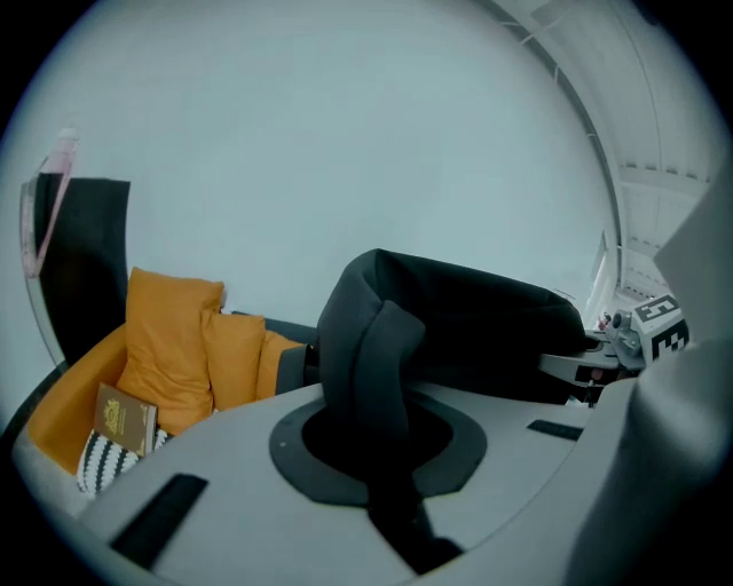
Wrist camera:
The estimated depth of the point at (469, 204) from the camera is 55 cm.
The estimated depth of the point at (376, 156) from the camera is 44 cm.
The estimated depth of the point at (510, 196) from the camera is 57 cm.
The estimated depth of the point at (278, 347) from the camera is 45 cm.
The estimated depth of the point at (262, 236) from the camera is 46 cm.
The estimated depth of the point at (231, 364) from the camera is 40 cm.
